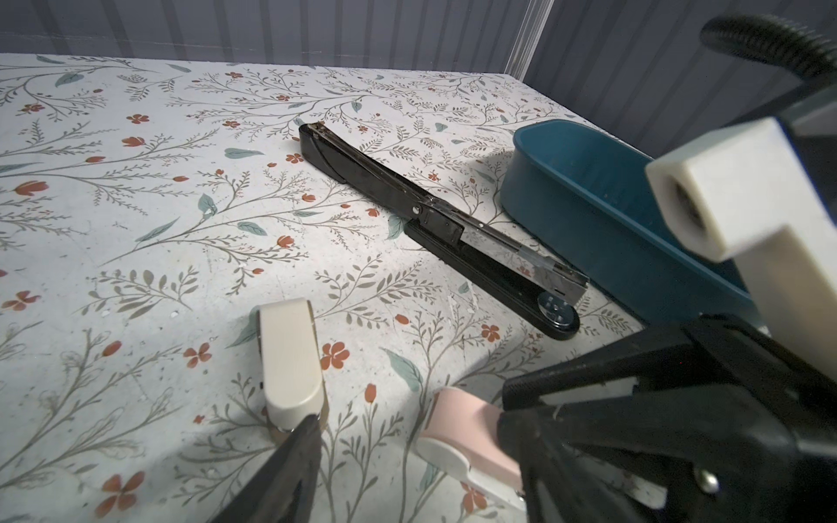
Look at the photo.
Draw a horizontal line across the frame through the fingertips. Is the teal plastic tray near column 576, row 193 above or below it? The teal plastic tray near column 576, row 193 appears above the fingertips in the frame.
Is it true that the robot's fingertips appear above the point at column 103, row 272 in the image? No.
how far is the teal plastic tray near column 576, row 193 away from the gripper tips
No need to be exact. Close to 0.21 m.
